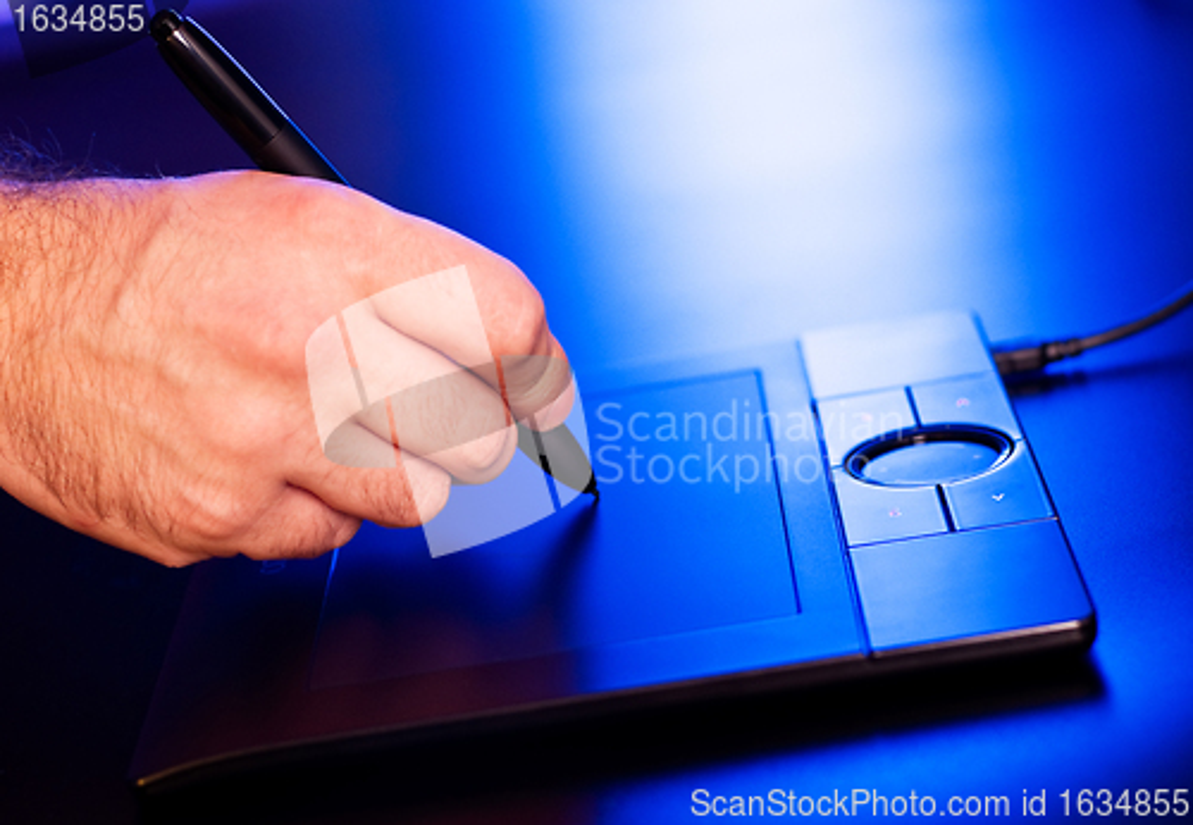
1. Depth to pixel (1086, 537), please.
341 millimeters
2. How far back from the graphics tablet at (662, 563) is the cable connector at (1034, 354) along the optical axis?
71 millimeters
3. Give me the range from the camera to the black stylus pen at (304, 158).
358 millimeters
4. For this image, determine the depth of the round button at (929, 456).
370 millimeters
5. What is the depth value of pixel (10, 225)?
373 millimeters
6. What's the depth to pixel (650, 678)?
313 millimeters
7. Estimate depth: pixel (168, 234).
351 millimeters
